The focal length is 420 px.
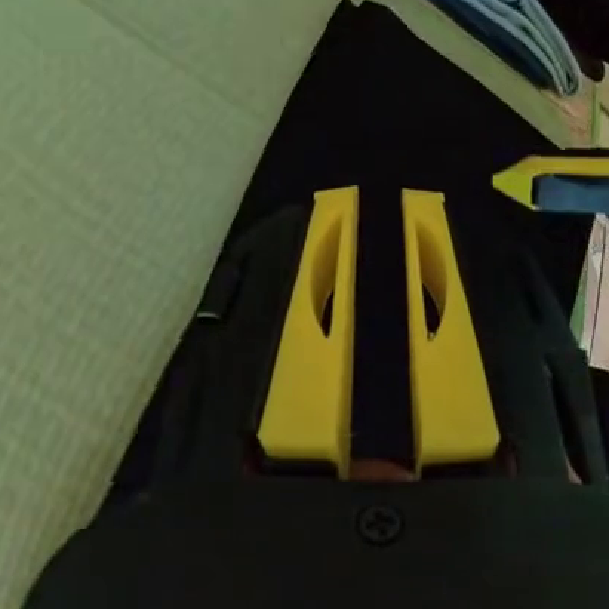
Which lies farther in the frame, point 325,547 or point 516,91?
point 516,91

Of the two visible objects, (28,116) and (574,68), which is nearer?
(28,116)

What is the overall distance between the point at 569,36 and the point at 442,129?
23.6 centimetres

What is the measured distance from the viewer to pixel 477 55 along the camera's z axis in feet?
1.234

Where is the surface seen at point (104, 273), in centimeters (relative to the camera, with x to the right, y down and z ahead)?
(-12.5, -1.5, 24.8)

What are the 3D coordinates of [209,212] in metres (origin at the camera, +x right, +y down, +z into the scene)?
(-0.064, -0.059, 0.273)

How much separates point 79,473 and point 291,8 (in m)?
0.391

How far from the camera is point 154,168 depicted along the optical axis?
10.36 inches

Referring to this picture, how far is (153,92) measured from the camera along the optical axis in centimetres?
26.7

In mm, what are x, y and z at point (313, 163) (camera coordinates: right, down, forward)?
(5, -103, 295)

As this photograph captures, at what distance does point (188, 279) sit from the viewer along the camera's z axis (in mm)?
264

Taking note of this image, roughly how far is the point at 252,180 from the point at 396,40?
20.4 cm

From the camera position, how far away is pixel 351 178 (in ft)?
0.984

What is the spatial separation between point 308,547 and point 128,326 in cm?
22.4

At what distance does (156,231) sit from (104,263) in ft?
0.127

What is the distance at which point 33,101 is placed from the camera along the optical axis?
0.780ft

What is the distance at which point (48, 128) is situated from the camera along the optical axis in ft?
0.790

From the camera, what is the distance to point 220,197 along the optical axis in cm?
27.6

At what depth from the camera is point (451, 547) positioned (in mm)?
50

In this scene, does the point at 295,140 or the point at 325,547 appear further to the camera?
the point at 295,140

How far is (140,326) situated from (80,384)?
0.168 ft

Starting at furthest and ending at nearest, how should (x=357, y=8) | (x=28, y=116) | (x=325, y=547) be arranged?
(x=357, y=8) → (x=28, y=116) → (x=325, y=547)

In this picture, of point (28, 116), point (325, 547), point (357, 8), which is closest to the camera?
point (325, 547)
